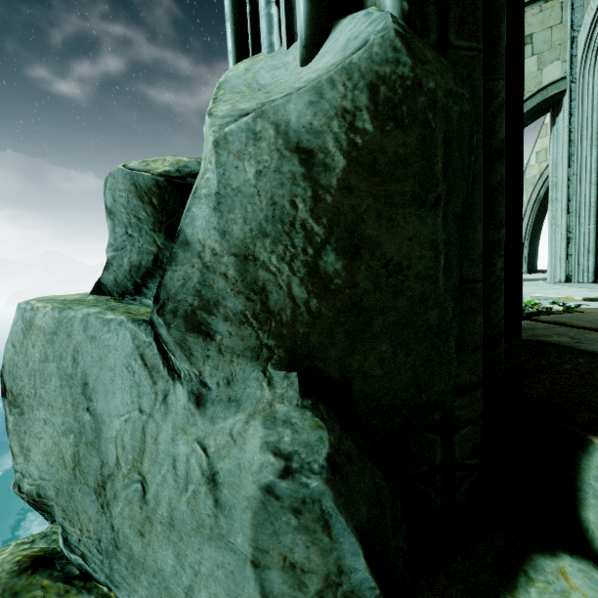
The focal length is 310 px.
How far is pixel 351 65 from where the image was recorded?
0.81 metres

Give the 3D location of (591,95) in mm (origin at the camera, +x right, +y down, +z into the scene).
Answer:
(6159, -4294, 6630)

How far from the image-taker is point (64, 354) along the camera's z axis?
1130 millimetres

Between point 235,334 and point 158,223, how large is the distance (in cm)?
69

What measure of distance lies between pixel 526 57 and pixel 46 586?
10.9 metres

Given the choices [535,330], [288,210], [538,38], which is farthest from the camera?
[538,38]

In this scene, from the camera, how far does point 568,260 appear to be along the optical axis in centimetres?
726

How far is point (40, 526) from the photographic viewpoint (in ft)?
98.9

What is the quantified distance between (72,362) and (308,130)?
3.65 ft

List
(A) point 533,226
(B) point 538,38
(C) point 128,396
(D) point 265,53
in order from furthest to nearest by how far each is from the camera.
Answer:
(A) point 533,226
(B) point 538,38
(D) point 265,53
(C) point 128,396

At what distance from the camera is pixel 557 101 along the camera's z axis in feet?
23.3

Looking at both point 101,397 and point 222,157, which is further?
point 101,397

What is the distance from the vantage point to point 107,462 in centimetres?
102

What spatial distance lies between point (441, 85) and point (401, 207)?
0.30 metres

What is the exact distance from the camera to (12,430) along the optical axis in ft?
3.97

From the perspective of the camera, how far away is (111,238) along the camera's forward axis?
4.72 feet

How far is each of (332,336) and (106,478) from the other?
2.89 feet

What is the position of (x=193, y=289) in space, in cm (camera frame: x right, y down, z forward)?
(-31, -3, 93)

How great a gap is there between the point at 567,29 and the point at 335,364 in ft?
33.6

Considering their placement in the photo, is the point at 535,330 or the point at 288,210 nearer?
the point at 288,210

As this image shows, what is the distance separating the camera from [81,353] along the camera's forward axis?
1.10 m

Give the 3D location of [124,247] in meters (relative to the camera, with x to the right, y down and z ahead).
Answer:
(-0.79, -0.23, 1.41)

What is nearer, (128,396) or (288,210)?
(288,210)
